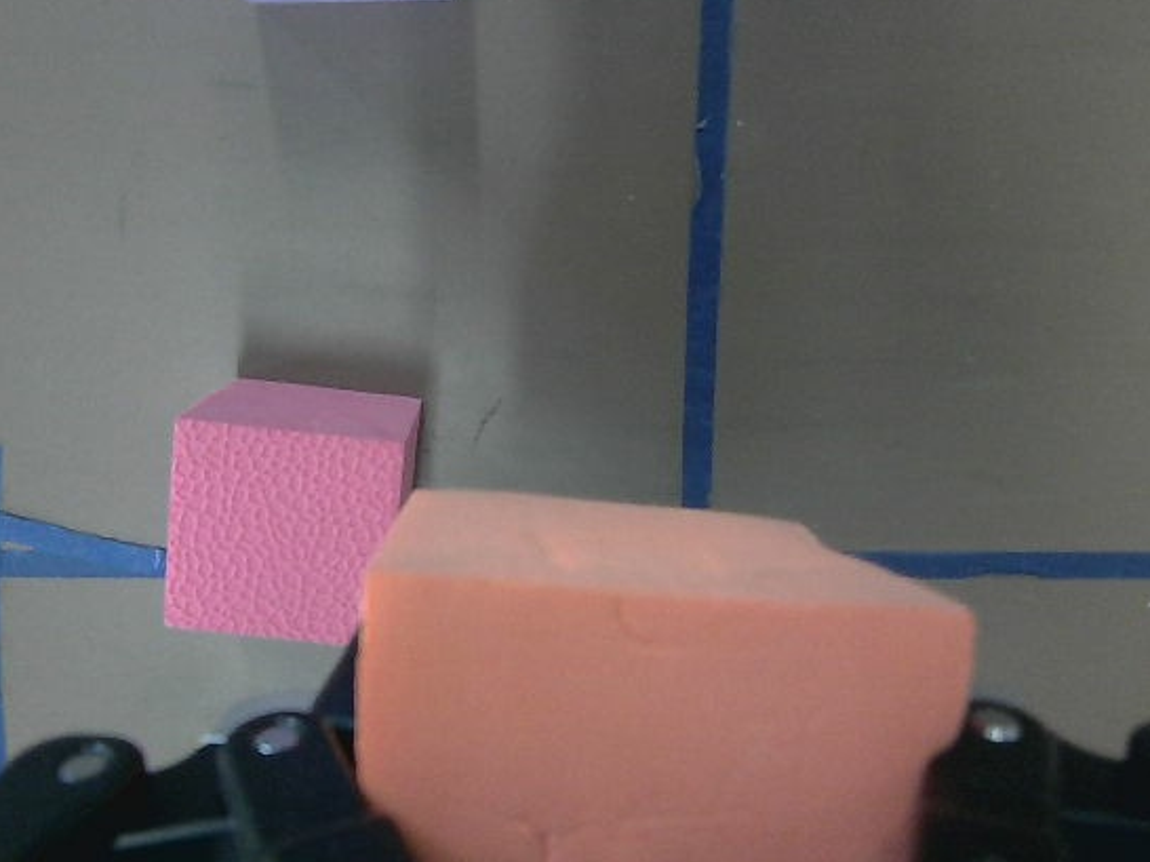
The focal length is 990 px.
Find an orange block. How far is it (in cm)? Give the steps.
Location: (624, 700)
Opposite edges: (358, 689), (962, 714)
Size in pixels = √((962 − 358)² + (714 − 689)²) = 605 px
Physical size ≈ 5.9 cm
Depth = focal length × physical size ÷ size in pixels = 990 × 5.9 ÷ 605 = 9.7 cm
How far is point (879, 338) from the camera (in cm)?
31.7
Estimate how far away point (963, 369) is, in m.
0.320
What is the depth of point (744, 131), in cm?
30.2
